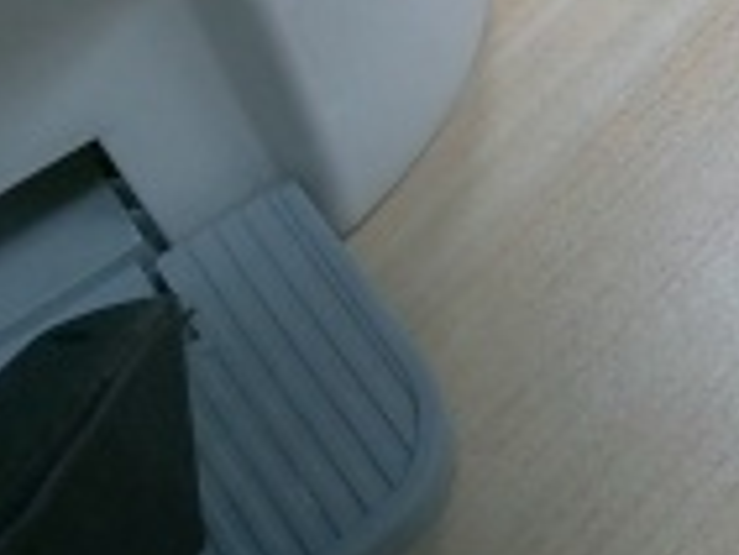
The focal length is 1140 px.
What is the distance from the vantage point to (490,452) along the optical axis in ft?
0.388

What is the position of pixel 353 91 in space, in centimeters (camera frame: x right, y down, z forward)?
(-0.1, -1.9, 11.7)

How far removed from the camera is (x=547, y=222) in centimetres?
13.2

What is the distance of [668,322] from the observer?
121mm

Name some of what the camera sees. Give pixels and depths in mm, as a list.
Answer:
- grey ribbed pedal (280, 421): 114 mm

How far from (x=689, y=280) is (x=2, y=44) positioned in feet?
0.239

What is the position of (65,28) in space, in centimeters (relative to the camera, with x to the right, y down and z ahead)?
(-2.5, -2.1, 9.9)

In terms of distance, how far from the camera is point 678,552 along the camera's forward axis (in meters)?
0.108

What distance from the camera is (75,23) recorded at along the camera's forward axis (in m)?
0.099

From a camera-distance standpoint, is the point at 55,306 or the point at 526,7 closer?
the point at 55,306

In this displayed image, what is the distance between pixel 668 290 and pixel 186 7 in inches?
2.31

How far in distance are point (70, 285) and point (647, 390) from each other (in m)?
0.060

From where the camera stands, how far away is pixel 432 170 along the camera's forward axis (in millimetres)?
140

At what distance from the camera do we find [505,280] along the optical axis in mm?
129

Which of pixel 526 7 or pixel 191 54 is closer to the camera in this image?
pixel 191 54

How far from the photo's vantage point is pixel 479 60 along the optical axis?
0.148 m

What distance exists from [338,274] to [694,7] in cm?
6.2

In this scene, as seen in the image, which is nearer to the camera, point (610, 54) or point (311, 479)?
point (311, 479)
